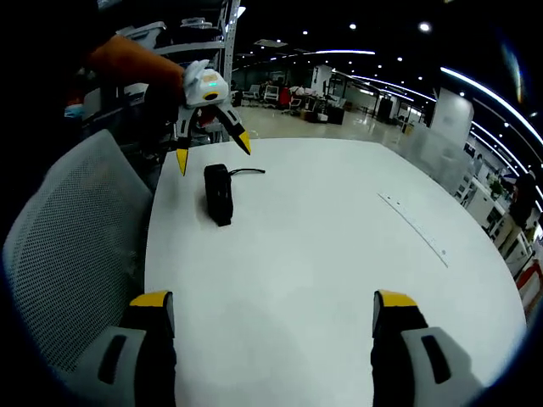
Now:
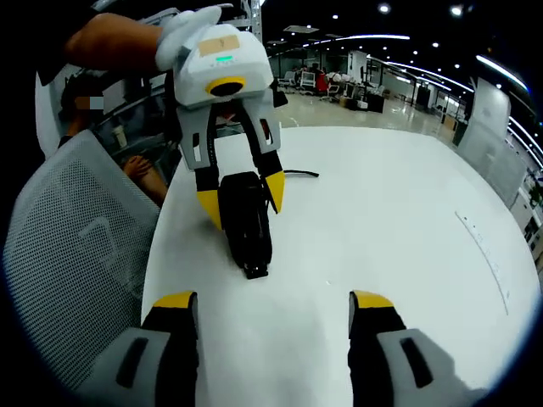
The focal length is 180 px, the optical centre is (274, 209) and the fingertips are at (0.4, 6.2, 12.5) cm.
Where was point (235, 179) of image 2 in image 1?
[212, 167]
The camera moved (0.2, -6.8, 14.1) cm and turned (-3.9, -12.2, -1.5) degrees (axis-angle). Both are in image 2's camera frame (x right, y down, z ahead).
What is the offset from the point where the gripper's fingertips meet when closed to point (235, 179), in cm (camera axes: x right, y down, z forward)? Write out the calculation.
In image 1: (212, 167)
Lens distortion: too large to triangulate
Estimated depth ≈ 17.3 cm
Right of the camera = (x - centre x) * depth / focal length = (235 - 274) * 17.3 / 180 = -3.7 cm
Down from the camera = (y - centre y) * depth / focal length = (179 - 209) * 17.3 / 180 = -2.9 cm
From the fingertips = (right, down, depth) - fingertips = (-3.7, -2.9, 17.3) - (0.4, 6.2, 12.5) = (-4.1, -9.1, 4.8) cm
Would the fingertips close on that exact spot? no
